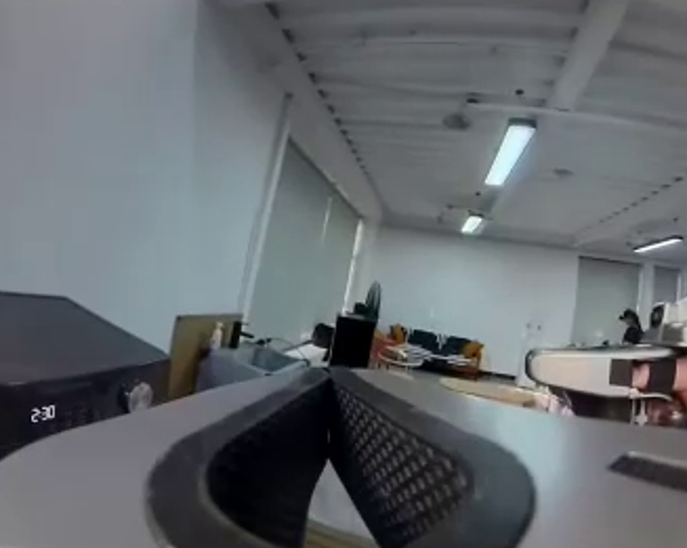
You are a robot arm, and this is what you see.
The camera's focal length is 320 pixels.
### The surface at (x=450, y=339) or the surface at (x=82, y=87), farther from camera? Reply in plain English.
Looking at the surface at (x=450, y=339) and the surface at (x=82, y=87), the one further back is the surface at (x=450, y=339).

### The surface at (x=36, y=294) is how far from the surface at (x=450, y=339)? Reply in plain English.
A straight line from the surface at (x=450, y=339) to the surface at (x=36, y=294) would be 594 cm long.

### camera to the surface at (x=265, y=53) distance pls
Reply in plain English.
The surface at (x=265, y=53) lies at roughly 173 cm from the camera.

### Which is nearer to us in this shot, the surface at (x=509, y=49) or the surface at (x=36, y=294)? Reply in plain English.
Between the surface at (x=509, y=49) and the surface at (x=36, y=294), the one that comes first in depth is the surface at (x=36, y=294).

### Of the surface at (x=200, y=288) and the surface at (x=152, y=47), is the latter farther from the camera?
no

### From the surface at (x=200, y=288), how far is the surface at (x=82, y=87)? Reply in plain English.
The distance from the surface at (x=200, y=288) to the surface at (x=82, y=87) is 122 cm.

